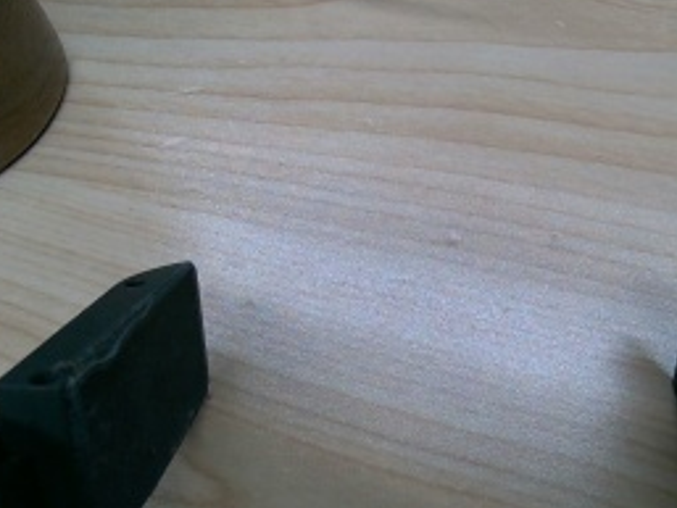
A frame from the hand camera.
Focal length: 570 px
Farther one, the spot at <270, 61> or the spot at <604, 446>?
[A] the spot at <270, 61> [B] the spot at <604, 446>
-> A
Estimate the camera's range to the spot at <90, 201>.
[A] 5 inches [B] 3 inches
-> A
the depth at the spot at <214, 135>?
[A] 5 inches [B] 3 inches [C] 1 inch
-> A
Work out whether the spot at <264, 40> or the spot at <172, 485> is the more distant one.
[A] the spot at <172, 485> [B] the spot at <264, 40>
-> B
